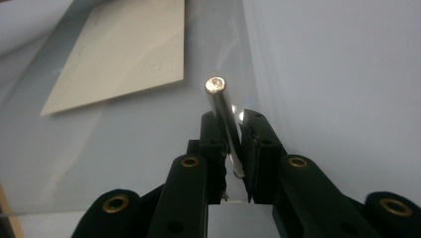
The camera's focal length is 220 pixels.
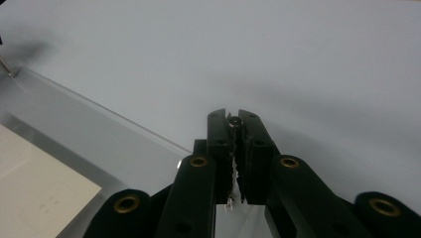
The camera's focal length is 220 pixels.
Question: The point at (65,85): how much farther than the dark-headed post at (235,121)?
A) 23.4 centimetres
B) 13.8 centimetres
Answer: B

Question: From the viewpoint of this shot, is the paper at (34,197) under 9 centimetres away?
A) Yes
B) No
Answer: B

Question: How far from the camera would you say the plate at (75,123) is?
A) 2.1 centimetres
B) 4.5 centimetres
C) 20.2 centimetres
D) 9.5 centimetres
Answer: C

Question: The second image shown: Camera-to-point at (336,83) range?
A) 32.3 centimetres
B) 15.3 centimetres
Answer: B

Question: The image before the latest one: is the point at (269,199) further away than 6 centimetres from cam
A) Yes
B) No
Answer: A

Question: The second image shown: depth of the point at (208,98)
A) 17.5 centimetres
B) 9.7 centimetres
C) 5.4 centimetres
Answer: A

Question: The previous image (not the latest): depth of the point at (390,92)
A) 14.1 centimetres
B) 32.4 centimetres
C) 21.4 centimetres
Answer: A

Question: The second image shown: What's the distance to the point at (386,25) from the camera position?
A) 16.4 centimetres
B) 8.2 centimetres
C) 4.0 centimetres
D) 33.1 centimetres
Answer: A

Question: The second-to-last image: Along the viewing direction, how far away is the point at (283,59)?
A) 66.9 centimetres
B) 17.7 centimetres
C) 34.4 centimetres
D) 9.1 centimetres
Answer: B

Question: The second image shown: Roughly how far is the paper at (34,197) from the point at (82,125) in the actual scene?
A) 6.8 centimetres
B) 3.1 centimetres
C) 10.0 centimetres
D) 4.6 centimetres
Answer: A

